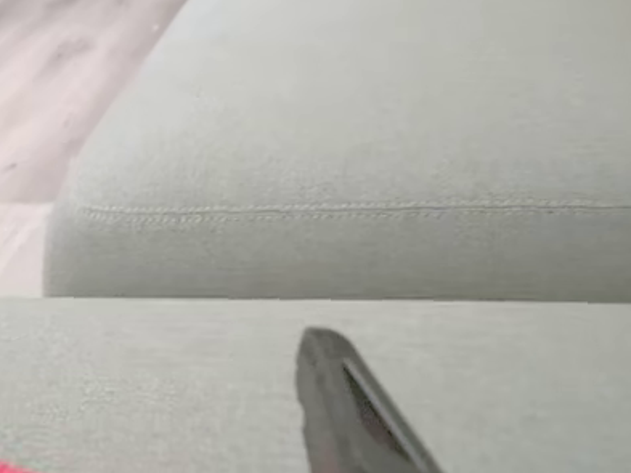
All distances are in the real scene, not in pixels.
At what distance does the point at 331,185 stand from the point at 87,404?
0.948 feet

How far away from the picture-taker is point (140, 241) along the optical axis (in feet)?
1.93

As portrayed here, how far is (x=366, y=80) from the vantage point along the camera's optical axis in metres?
0.68

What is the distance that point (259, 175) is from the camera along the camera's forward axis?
0.60m

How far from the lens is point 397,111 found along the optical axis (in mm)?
635

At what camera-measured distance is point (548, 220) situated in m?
0.56

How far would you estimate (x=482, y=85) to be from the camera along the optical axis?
2.144 feet

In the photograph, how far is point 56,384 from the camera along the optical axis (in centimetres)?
35.5

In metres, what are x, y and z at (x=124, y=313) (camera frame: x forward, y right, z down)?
(0.422, -0.103, 0.042)

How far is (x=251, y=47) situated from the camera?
0.78 metres

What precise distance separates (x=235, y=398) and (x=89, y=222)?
0.31 m

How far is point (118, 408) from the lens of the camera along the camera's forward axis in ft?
1.11

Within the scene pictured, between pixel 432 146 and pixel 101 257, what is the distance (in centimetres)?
25.4

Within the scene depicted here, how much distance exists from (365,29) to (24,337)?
484mm

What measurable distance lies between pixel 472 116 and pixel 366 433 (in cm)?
55.0

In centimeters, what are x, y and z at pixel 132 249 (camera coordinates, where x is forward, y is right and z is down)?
(59.1, -13.8, 0.9)

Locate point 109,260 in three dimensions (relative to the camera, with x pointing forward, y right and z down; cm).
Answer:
(59.5, -15.7, 1.8)
